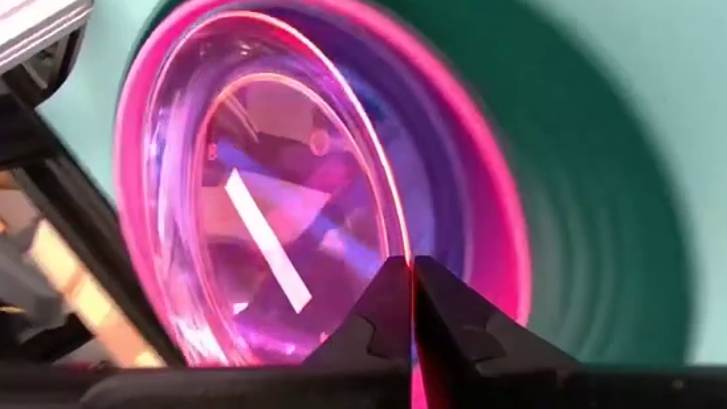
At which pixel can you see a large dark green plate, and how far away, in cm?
[604,174], 14.3 cm

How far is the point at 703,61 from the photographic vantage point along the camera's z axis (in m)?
0.125

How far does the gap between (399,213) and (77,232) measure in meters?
0.262

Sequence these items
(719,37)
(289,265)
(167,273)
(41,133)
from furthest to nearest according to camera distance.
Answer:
(41,133) > (167,273) > (289,265) > (719,37)

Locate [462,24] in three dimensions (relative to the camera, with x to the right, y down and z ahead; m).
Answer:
(0.035, -0.062, 0.150)

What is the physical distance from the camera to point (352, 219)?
0.165 metres

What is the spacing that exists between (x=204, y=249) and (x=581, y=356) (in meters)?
0.168

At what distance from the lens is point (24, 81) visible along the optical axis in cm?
26.2

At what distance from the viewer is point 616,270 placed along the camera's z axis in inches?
5.91

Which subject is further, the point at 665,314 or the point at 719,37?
the point at 665,314

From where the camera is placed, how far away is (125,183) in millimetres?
223

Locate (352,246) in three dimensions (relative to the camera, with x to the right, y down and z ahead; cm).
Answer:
(-0.4, 1.7, 16.8)

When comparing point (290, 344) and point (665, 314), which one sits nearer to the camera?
point (665, 314)

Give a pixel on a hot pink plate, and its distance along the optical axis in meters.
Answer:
(505, 227), 0.134 meters

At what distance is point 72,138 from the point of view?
0.914 ft

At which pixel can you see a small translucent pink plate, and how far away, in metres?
(261, 188), 0.181 metres

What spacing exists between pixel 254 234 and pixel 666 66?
161 mm

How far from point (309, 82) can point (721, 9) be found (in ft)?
0.411

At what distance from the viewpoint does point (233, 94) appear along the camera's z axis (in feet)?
0.573

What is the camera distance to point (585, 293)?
15.7 cm
